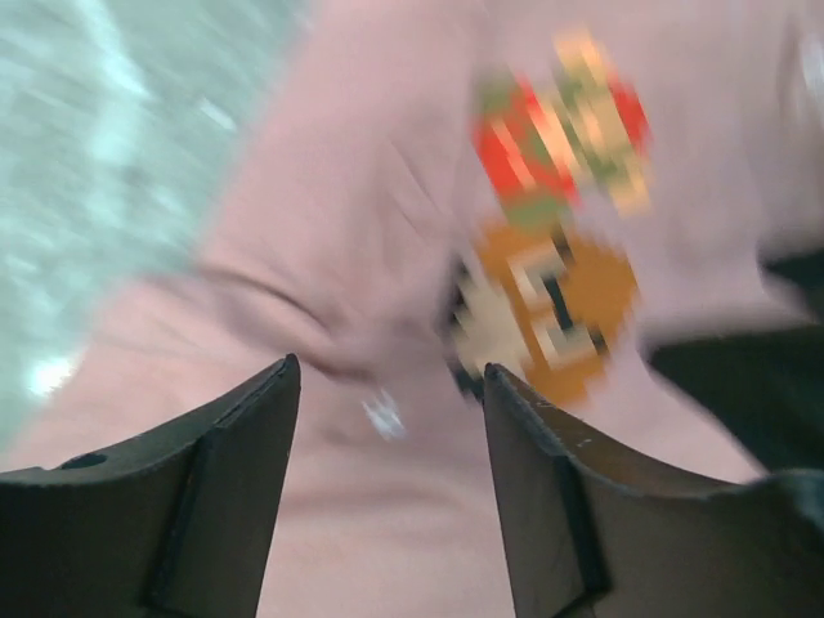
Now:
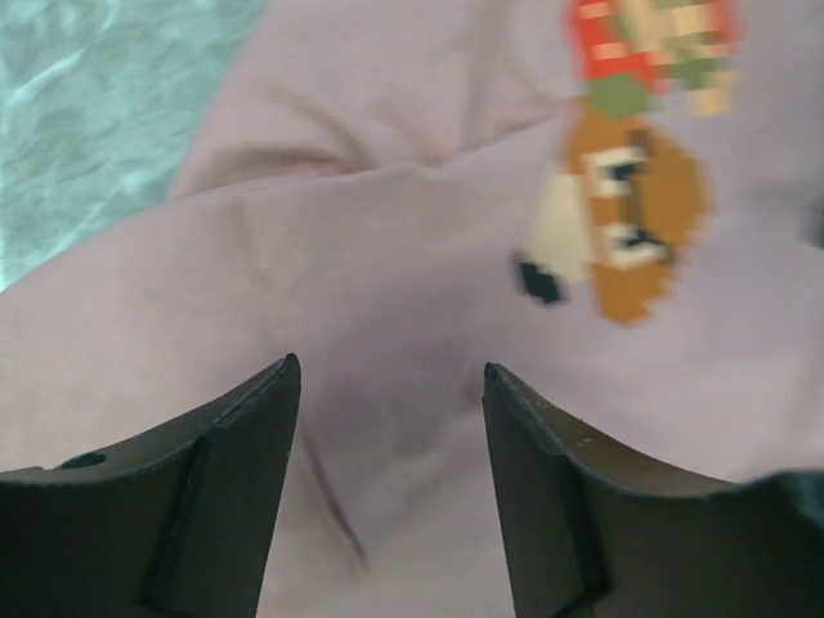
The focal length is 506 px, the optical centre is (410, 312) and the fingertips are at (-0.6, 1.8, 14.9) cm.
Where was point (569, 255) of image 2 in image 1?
[499, 351]
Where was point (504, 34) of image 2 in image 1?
[415, 175]
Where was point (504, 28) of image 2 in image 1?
[414, 171]
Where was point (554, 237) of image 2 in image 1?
[482, 337]
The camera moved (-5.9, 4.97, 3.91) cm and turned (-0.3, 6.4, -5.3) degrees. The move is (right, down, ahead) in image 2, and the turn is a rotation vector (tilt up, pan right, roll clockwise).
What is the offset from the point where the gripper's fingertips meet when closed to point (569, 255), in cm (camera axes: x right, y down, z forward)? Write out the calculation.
Match in image 1: (499, 351)
Lens distortion: small
With the camera's turn undone = (499, 351) rotated by (0.3, -6.4, 5.3) degrees = (438, 353)
Shift in x = 438 − 569 = -131 px
Pixels from centre = 438 − 410 = 28 px
Depth = (focal length × move right − pixels from centre × move ahead) ÷ shift = (506 × (-5.9) − 28 × 3.91) ÷ (-131) = (-2985.4 − 109.48) ÷ (-131) = -3094.88 ÷ (-131) = 23.6 cm
Right of the camera = (x − centre x) × depth ÷ focal length = (569 − 410) × 23.6 ÷ 506 = 7.4 cm
Down from the camera = (y − centre y) × depth ÷ focal length = (255 − 312) × 23.6 ÷ 506 = -2.7 cm
From the fingertips = (right, down, depth) − fingertips = (7.4, -2.7, 23.6) − (-0.6, 1.8, 14.9) = (8.0, -4.5, 8.7) cm
Between the fingers? no
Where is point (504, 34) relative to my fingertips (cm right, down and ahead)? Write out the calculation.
Match in image 1: (415, 175)
Lens distortion: small
With the camera's turn undone = (415, 175) rotated by (0.3, -6.4, 5.3) degrees = (371, 170)
Shift in y = 170 − 34 = 136 px
Pixels from centre = 170 − 312 = -142 px
Depth = (focal length × move down − pixels from centre × move ahead) ÷ shift = (506 × 4.97 − (-142) × 3.91) ÷ 136 = (2514.82 − (-555.22)) ÷ 136 = 3070.04 ÷ 136 = 22.6 cm
Right of the camera = (x − centre x) × depth ÷ focal length = (504 − 410) × 22.6 ÷ 506 = 4.2 cm
Down from the camera = (y − centre y) × depth ÷ focal length = (34 − 312) × 22.6 ÷ 506 = -12.4 cm
From the fingertips = (right, down, depth) − fingertips = (4.2, -12.4, 22.6) − (-0.6, 1.8, 14.9) = (4.8, -14.2, 7.7) cm
Between the fingers? no
